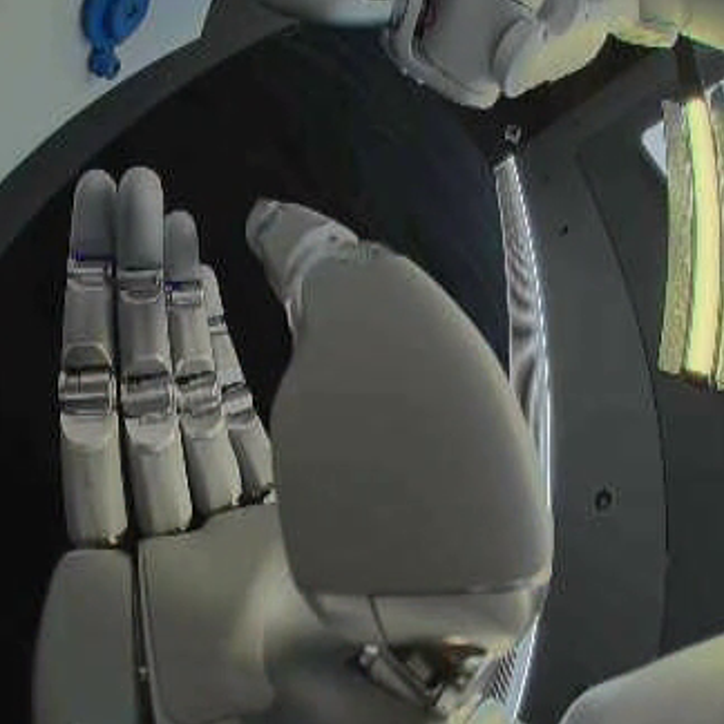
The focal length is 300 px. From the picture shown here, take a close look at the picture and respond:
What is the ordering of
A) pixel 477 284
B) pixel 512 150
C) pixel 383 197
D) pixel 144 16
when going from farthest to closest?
pixel 512 150
pixel 477 284
pixel 383 197
pixel 144 16

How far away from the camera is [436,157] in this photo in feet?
5.110

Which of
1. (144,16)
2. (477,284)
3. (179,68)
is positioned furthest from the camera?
(477,284)

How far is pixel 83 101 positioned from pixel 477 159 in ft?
8.242

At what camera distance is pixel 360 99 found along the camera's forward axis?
1.183 metres

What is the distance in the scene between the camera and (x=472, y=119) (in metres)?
2.248

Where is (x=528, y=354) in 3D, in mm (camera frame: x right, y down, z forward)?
(883, -17, 1505)

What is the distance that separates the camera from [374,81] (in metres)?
1.328

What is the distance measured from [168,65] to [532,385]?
1.641 meters

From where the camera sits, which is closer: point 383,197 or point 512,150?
point 383,197

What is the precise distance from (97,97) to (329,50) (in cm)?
142.8

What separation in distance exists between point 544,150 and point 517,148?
324mm

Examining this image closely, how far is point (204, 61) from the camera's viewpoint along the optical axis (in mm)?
285

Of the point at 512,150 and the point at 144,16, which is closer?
the point at 144,16

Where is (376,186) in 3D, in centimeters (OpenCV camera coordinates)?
(7.2, -53.0, 108.0)

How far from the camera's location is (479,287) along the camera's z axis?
1519 mm

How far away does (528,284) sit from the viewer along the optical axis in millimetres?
1686

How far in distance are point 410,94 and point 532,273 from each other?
114.0 cm

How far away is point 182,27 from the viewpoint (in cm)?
18.4

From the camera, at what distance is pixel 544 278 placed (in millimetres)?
1630

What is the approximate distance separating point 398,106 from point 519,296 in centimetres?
110.3

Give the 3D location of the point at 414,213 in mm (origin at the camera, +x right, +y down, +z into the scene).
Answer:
(238, -497, 1227)

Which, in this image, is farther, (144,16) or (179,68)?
(179,68)
